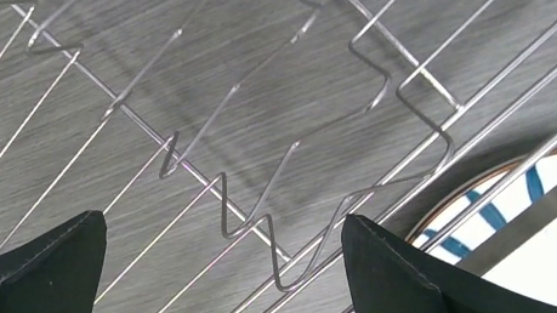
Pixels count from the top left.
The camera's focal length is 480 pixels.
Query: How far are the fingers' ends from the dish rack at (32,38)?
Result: It's 7in.
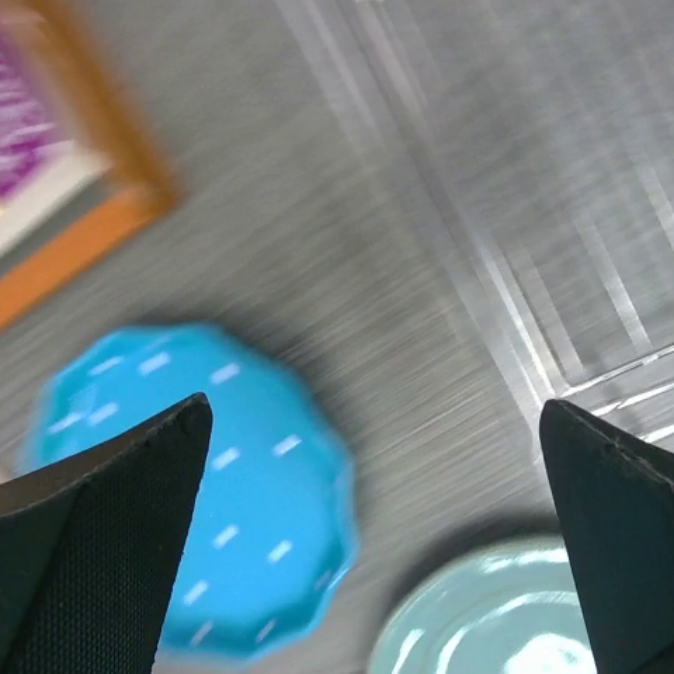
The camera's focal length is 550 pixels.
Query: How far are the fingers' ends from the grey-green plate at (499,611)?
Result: It's 8in.
